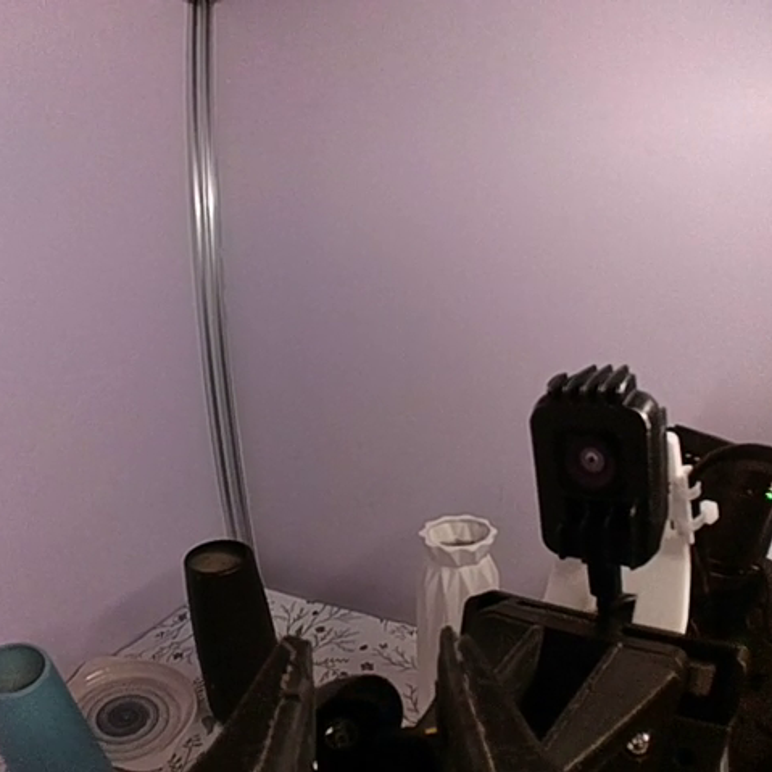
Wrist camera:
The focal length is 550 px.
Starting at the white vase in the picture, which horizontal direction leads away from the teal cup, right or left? Right.
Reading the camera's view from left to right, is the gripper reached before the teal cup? No.
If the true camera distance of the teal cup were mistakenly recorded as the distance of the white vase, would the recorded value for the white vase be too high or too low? Too low.
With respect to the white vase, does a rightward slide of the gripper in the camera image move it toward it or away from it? Toward it.
